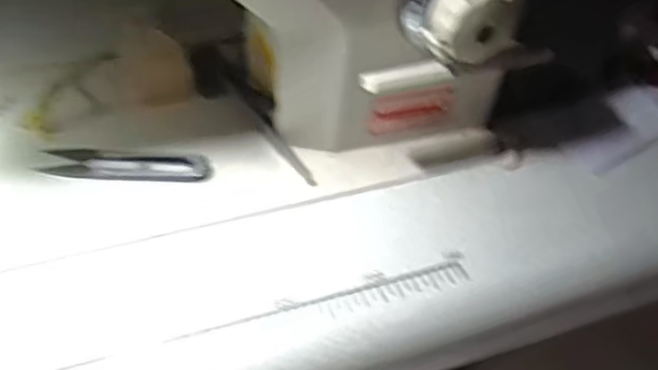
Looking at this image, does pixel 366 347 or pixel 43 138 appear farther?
pixel 43 138

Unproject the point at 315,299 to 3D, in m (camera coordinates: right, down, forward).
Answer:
(-0.007, 0.060, 0.350)

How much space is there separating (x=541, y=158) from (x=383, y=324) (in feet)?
0.55

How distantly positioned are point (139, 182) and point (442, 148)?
0.20m

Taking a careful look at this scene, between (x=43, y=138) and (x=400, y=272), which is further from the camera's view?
(x=43, y=138)

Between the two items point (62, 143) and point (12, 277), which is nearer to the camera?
point (12, 277)

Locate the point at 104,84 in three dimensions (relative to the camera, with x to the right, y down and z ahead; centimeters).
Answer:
(-15.4, -6.9, 46.2)

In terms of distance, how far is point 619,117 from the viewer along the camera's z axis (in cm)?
46.1

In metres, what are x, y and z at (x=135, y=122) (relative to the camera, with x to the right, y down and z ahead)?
(-0.127, -0.041, 0.445)

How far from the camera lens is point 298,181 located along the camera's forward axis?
41.2 centimetres

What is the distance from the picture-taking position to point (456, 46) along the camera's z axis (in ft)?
1.17

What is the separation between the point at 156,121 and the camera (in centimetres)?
44.9

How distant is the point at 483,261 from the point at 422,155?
90 millimetres

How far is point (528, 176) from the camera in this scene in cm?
42.7

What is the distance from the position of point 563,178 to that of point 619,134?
2.27 inches

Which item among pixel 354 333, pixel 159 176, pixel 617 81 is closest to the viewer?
pixel 354 333

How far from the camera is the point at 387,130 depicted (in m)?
0.43

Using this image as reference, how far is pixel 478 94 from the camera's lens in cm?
44.5

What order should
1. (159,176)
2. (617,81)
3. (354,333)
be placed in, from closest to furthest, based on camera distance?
1. (354,333)
2. (159,176)
3. (617,81)

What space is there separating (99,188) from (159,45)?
0.400 feet

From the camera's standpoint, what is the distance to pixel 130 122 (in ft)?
1.46

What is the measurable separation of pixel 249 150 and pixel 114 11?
14.4 cm

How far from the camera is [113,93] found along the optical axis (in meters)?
0.46
